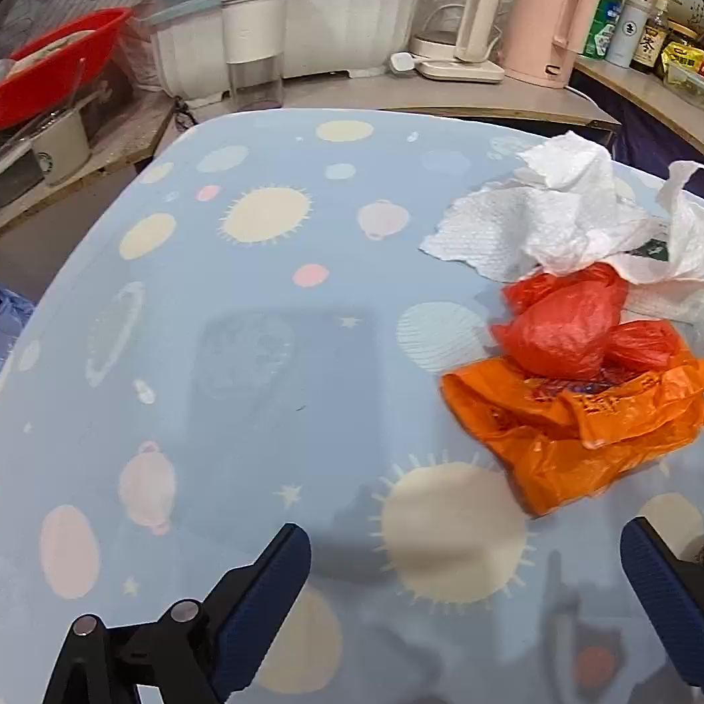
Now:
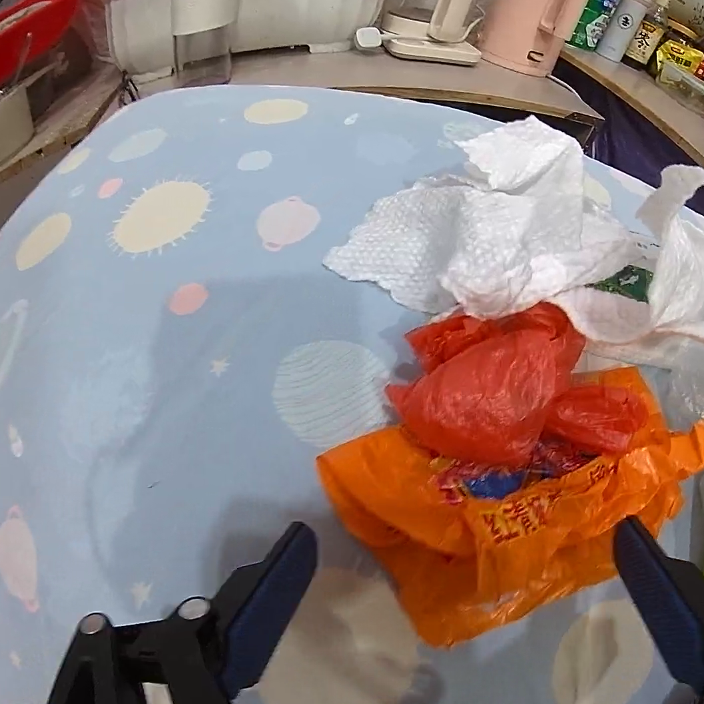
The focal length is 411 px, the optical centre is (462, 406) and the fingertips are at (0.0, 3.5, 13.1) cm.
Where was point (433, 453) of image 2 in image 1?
[527, 374]
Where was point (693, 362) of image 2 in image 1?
out of view
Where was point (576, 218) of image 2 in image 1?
[612, 206]
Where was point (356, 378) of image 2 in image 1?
[460, 328]
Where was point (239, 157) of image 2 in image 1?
[325, 168]
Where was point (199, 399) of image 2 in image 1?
[333, 346]
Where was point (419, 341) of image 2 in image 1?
[512, 293]
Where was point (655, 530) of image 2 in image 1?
[695, 433]
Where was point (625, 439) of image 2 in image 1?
[664, 357]
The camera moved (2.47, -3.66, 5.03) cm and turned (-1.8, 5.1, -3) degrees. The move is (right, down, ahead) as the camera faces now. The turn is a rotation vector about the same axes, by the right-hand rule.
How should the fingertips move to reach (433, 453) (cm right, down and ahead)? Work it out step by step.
Match in image 1: (527, 374)
Lens distortion: small
Without the rotation = (527, 374) rotated by (1.8, -5.1, 3) degrees = (492, 364)
Parallax in y = 364 − 453 = -89 px
Pixels from centre = 364 − 406 = -42 px
Depth = (focal length × move down − pixels from centre × move ahead) ÷ parallax = (411 × (-3.66) − (-42) × 5.03) ÷ (-89) = (-1504.26 − (-211.26)) ÷ (-89) = -1293 ÷ (-89) = 14.5 cm
Right of the camera = (x − centre x) × depth ÷ focal length = (433 − 462) × 14.5 ÷ 411 = -1.0 cm
Down from the camera = (y − centre y) × depth ÷ focal length = (453 − 406) × 14.5 ÷ 411 = 1.7 cm
From the fingertips = (right, down, depth) − fingertips = (-1.0, 1.7, 14.5) − (0.0, 3.5, 13.1) = (-1.0, -1.8, 1.4) cm
Between the fingers? no
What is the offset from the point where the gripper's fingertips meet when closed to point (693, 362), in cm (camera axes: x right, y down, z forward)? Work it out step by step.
Match in image 1: out of view, so can't triangulate
Depth by eye ≈ 18.2 cm
Right of the camera ≈ 11.6 cm
Down from the camera ≈ -2.2 cm
From the fingertips = (right, down, depth) − fingertips = (11.6, -2.2, 18.2) − (0.0, 3.5, 13.1) = (11.6, -5.7, 5.1) cm
Between the fingers? no
